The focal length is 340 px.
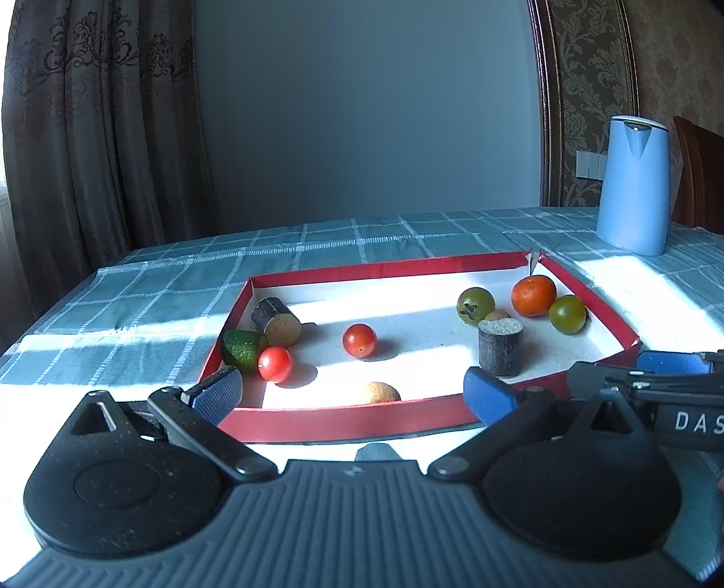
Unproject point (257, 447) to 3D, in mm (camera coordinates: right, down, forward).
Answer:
(-59, 99, 186)

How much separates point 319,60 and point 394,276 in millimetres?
1029

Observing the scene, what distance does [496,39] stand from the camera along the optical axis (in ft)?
2.752

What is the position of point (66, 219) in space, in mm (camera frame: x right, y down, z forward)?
(-749, -176, 630)

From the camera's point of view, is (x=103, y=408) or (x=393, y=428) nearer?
(x=103, y=408)

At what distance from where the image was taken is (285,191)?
1228 mm

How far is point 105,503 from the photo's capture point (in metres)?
0.039

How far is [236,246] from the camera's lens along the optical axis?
1.853 ft

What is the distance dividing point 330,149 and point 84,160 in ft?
2.679

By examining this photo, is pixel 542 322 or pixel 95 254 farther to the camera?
pixel 95 254

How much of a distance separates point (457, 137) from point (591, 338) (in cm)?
96.9

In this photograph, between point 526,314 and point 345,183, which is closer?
point 526,314

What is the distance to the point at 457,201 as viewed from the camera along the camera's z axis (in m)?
1.128

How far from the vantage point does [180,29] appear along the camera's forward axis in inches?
35.92

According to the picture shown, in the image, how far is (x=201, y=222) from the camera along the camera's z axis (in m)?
1.263

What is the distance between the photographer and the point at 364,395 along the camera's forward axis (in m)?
0.196

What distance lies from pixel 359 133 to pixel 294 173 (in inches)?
11.27

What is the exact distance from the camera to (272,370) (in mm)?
228

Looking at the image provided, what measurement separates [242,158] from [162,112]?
0.374 metres

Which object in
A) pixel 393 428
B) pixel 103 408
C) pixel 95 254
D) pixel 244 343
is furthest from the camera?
pixel 95 254

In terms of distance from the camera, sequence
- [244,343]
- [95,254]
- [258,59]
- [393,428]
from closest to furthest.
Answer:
[393,428] → [244,343] → [95,254] → [258,59]

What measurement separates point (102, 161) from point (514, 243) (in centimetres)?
98.3

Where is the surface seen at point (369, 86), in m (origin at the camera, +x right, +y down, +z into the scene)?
(0.056, -0.688, 1.011)
